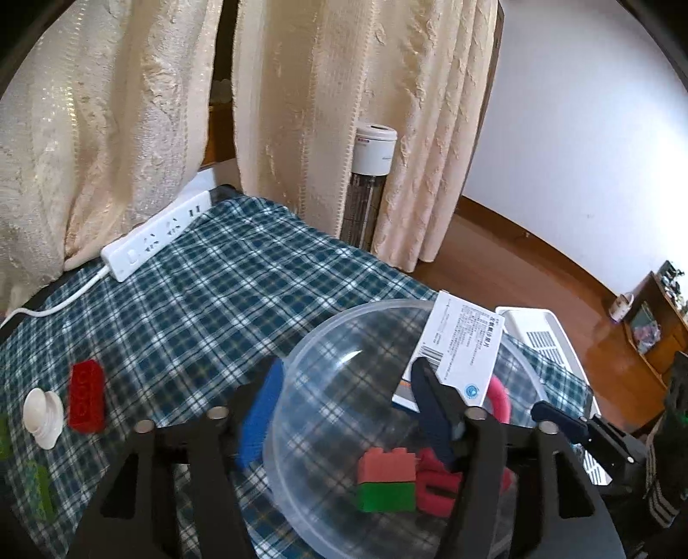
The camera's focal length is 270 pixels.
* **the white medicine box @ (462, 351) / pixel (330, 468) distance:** 13 centimetres
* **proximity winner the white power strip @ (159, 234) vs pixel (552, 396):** pixel (552, 396)
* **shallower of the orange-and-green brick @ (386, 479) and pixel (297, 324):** the orange-and-green brick @ (386, 479)
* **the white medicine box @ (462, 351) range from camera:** 18 centimetres
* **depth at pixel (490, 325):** 19 centimetres
